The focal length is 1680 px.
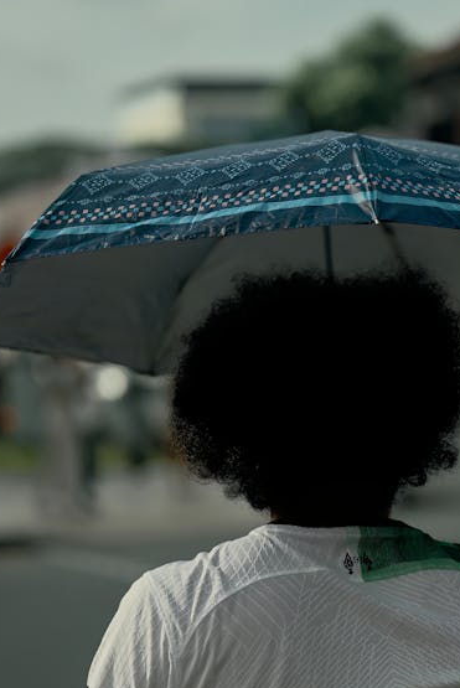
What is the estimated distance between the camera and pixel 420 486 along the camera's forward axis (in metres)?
2.11

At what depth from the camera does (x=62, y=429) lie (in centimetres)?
1858

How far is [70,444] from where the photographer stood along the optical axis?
19.0 meters

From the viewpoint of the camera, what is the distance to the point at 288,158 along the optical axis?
2329 mm

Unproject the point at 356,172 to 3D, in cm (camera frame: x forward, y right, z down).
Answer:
(221, 17, -22)

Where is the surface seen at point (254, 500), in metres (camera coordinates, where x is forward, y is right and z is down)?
(2.00, 0.03, 0.19)

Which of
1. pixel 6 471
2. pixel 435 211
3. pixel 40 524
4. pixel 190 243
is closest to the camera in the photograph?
pixel 435 211

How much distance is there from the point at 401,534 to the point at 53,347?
1.19 m

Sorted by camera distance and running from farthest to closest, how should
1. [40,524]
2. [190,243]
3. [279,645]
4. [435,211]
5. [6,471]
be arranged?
[6,471] > [40,524] > [190,243] > [435,211] > [279,645]

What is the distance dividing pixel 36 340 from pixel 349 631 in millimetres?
1216

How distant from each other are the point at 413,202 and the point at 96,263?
0.83 meters

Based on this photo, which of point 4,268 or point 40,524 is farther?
point 40,524

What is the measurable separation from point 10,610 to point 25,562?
326 cm

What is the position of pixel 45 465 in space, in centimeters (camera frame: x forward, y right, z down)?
(1932, -211, 139)

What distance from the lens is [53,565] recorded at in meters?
14.3

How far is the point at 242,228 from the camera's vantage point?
2188 millimetres

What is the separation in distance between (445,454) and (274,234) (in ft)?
3.34

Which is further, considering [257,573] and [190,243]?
[190,243]

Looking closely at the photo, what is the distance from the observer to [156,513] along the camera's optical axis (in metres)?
18.8

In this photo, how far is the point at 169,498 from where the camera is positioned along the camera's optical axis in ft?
68.2

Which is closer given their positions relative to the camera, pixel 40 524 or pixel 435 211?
pixel 435 211

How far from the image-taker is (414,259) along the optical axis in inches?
122

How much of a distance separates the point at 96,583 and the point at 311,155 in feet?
35.3
